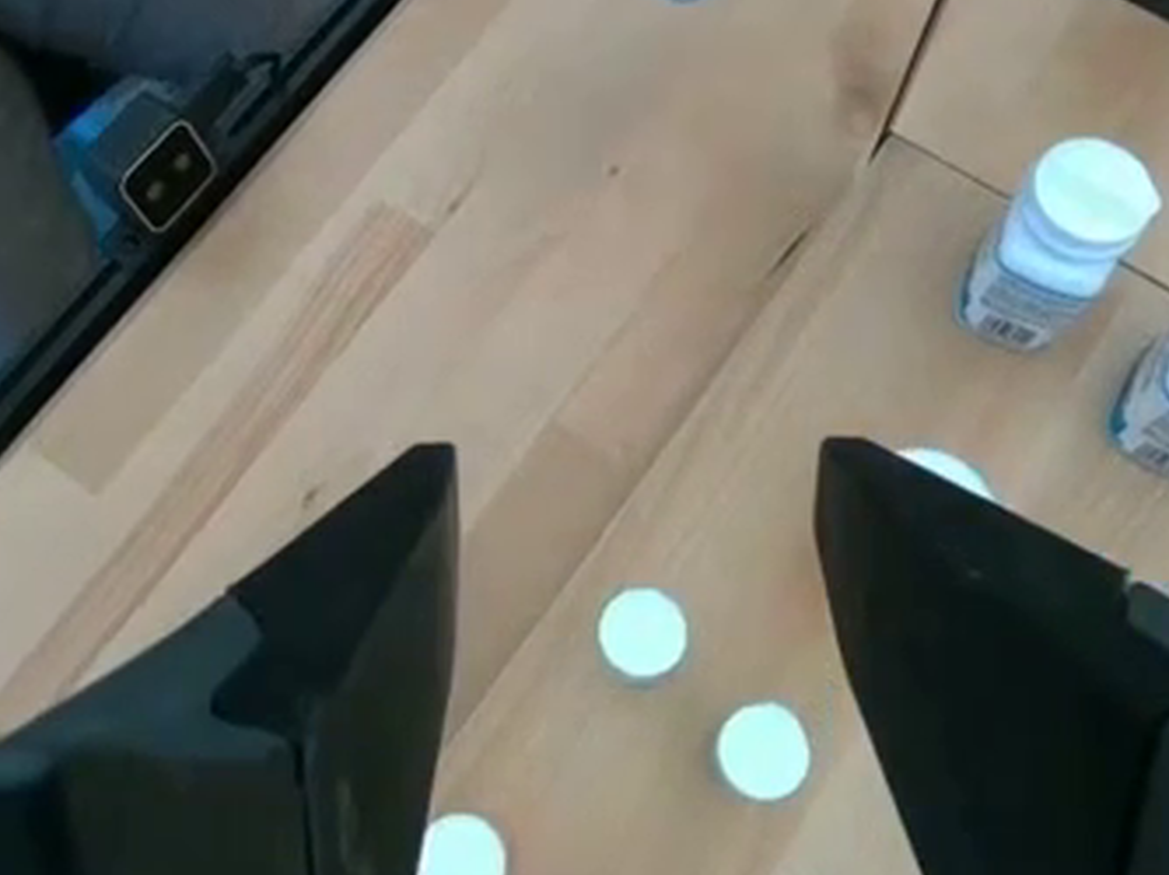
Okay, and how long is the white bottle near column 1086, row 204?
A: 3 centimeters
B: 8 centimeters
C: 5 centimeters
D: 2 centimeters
B
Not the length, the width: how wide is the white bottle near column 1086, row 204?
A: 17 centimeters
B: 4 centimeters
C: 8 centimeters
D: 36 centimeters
B
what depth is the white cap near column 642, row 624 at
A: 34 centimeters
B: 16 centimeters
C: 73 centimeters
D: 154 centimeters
A
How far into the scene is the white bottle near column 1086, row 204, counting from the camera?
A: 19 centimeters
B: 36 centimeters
B
